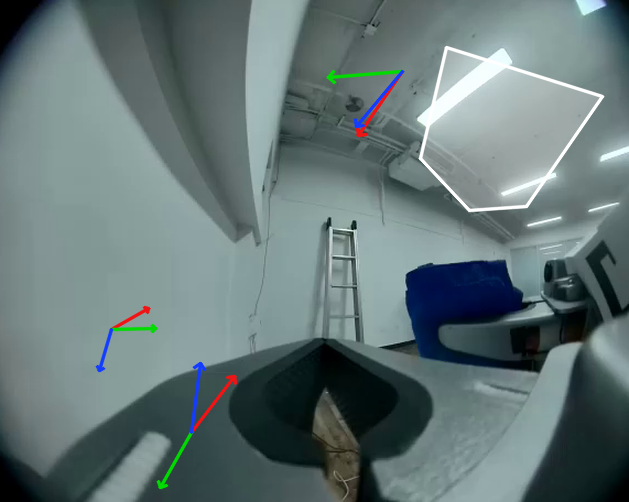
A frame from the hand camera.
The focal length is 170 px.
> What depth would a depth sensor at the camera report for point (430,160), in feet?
6.6
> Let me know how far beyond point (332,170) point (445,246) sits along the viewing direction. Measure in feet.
2.4
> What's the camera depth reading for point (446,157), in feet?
6.5
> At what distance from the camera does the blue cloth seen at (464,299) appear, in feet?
0.4
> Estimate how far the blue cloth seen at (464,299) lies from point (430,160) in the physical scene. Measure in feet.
9.4
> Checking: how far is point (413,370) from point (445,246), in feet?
13.5
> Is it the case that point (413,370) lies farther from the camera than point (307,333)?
no
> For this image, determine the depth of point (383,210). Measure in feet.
8.4
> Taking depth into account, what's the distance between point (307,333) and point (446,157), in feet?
10.8
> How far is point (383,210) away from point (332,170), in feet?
3.5
